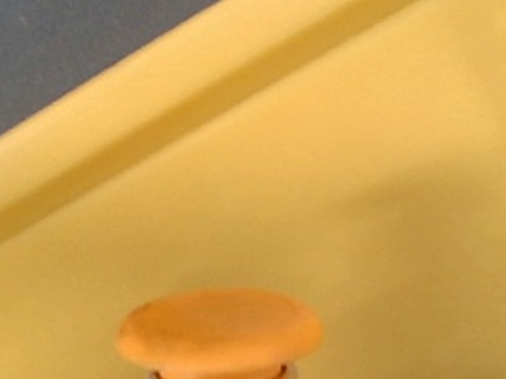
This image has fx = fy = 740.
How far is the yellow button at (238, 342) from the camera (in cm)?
14.4
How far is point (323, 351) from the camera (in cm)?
21.4
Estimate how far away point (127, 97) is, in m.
0.170
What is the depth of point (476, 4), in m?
0.181
